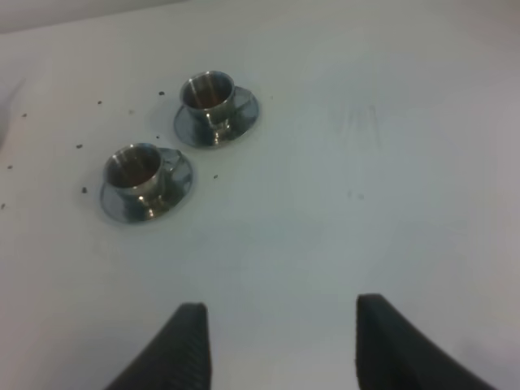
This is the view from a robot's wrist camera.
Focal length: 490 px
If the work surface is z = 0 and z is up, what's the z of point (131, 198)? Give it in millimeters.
Its height is 30 millimetres.
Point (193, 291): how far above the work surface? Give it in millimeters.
Its height is 0 millimetres.
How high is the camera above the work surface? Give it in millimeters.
The camera is at 365 millimetres.
